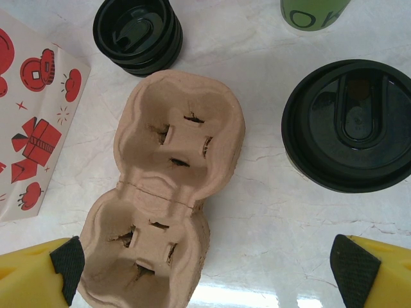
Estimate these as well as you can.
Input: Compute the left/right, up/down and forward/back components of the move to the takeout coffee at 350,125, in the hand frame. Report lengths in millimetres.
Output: right by 90 millimetres, up by 20 millimetres and forward by 81 millimetres
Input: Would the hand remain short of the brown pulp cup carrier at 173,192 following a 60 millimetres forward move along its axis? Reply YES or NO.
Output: YES
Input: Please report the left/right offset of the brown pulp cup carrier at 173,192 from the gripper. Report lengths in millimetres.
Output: left by 25 millimetres
